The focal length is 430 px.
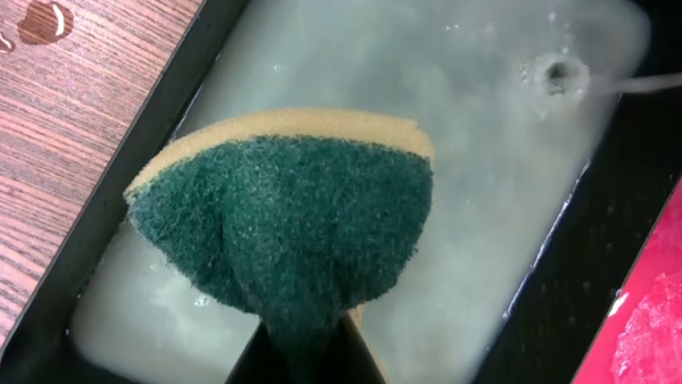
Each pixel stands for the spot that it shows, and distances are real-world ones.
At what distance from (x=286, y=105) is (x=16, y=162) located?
10.5 cm

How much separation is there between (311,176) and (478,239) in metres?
0.15

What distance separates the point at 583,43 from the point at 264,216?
198 millimetres

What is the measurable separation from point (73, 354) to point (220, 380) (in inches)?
2.28

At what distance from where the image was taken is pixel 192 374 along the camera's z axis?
0.572 feet

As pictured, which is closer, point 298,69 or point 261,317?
point 261,317

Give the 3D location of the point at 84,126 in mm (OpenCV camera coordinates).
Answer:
(-98, -25, 156)

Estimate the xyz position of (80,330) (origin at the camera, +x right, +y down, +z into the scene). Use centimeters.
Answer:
(-10.1, 5.3, 15.9)

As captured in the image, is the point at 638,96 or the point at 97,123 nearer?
the point at 97,123

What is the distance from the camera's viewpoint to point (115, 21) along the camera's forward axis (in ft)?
0.51

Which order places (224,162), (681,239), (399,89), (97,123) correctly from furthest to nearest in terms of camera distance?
1. (681,239)
2. (399,89)
3. (97,123)
4. (224,162)

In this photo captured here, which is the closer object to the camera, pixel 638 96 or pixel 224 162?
pixel 224 162

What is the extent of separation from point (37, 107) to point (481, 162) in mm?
184

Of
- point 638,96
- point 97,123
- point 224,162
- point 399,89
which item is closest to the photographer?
point 224,162

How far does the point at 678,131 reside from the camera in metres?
0.19

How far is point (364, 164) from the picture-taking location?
7.6 cm

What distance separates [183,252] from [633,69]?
0.23 metres

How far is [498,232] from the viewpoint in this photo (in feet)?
0.67

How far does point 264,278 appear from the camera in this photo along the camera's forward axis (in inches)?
2.90

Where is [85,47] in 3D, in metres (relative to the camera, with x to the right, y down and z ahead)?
(-0.097, -0.055, 0.153)

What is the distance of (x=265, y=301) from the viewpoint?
74 millimetres

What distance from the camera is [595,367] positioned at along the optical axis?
0.754 feet

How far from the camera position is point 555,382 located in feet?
0.59
